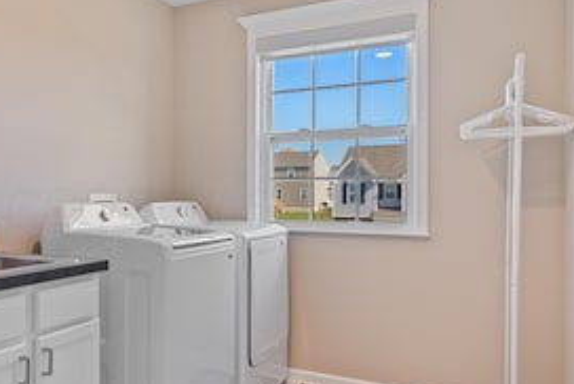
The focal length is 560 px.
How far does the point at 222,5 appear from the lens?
363 cm

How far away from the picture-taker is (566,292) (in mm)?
2973

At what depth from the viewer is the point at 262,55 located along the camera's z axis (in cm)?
358

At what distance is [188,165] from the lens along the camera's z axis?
3699 mm

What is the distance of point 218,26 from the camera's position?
3.64m

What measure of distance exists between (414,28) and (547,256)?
1.33m

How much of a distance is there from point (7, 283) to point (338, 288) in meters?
2.20

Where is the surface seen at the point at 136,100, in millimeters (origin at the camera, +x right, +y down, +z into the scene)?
(-923, -556, 3270)

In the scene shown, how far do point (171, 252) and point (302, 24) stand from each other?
186 cm

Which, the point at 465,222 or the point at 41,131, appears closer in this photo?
the point at 41,131

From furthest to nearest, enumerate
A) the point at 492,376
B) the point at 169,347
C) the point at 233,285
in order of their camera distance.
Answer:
the point at 492,376, the point at 233,285, the point at 169,347

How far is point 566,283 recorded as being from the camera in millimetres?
2971

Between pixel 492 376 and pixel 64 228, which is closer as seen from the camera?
pixel 64 228

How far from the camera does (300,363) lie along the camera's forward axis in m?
3.47

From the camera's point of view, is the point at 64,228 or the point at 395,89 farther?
the point at 395,89

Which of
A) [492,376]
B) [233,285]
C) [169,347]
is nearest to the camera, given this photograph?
[169,347]

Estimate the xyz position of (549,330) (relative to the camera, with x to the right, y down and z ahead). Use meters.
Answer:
(1.19, 0.67, 3.11)

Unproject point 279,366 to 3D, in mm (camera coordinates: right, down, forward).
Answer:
(-76, 993, 3256)

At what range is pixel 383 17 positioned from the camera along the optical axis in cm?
334

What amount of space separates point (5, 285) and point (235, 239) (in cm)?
136

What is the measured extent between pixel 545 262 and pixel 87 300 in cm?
225

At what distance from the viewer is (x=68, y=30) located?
267cm

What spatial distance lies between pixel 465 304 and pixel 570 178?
820 mm
